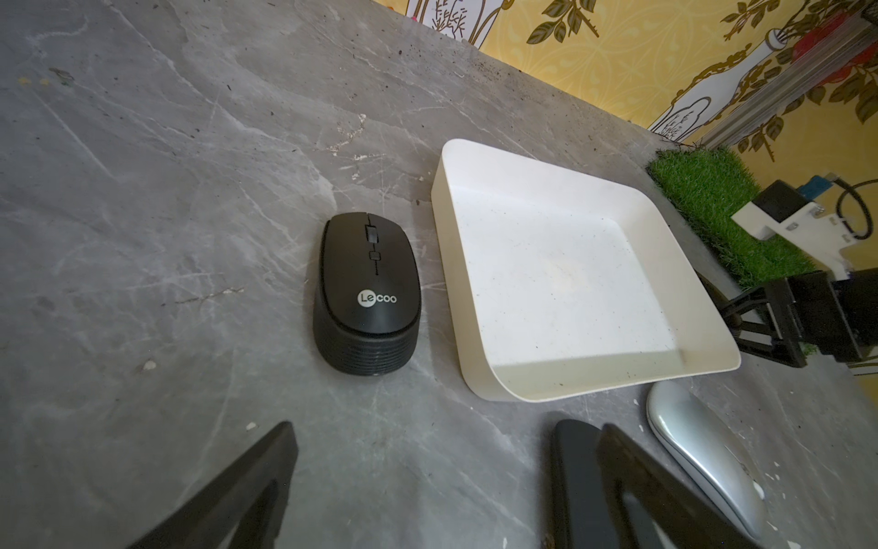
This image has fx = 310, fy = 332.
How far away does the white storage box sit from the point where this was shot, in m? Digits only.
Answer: 0.274
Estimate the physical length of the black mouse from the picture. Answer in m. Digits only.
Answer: 0.095
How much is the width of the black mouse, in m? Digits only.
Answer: 0.056
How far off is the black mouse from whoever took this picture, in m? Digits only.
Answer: 0.159
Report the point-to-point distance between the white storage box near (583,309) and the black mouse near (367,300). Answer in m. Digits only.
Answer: 0.203
